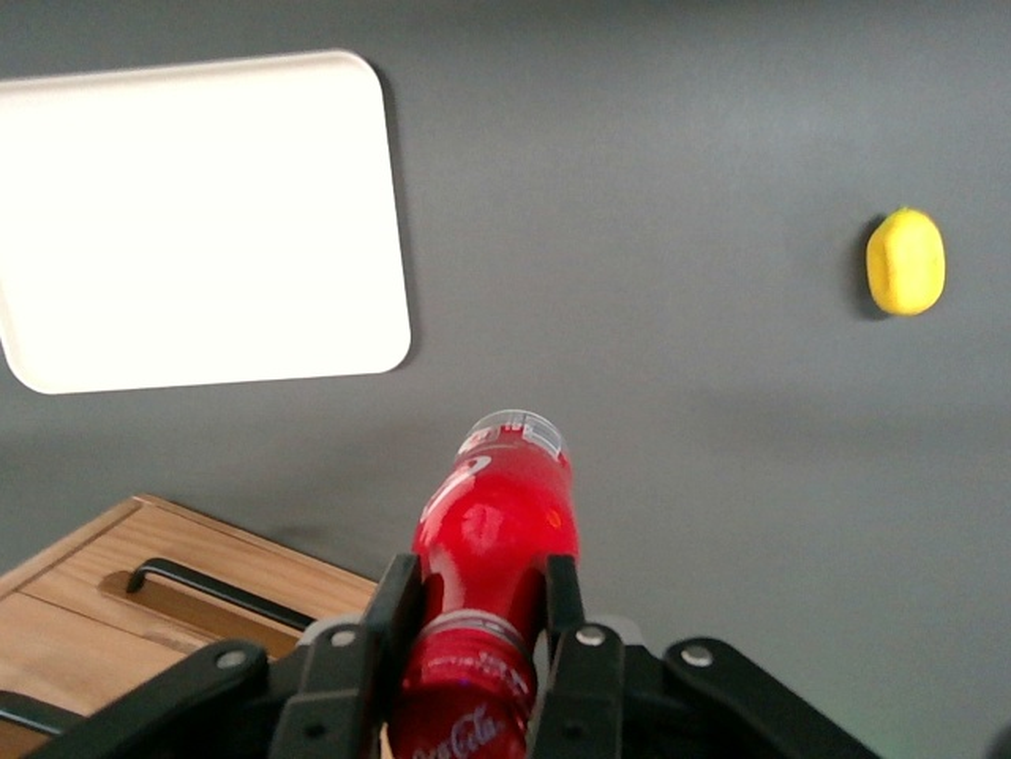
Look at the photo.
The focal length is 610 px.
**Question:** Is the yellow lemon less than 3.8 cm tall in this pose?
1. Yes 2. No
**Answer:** 2. No

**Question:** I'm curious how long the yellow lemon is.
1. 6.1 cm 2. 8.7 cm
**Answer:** 2. 8.7 cm

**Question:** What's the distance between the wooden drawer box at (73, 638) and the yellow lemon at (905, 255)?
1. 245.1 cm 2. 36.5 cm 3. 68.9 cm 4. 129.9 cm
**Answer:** 3. 68.9 cm

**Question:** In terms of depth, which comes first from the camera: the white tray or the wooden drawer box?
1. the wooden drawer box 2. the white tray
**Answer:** 1. the wooden drawer box

